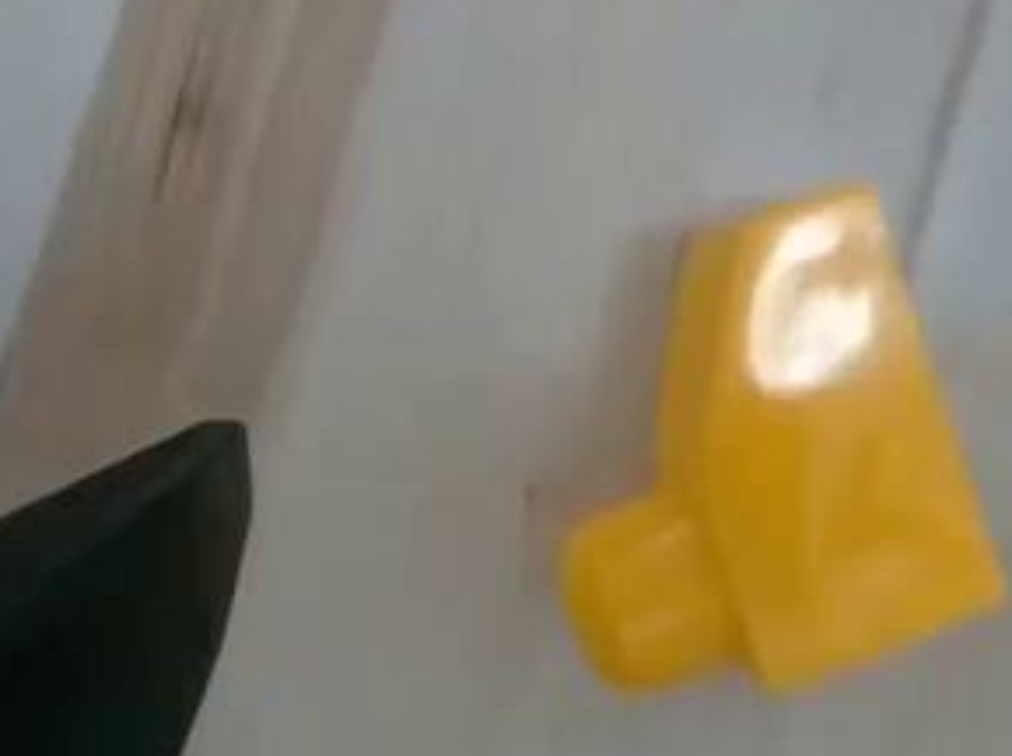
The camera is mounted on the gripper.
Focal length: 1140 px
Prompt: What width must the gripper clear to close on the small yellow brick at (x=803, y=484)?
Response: 56 mm

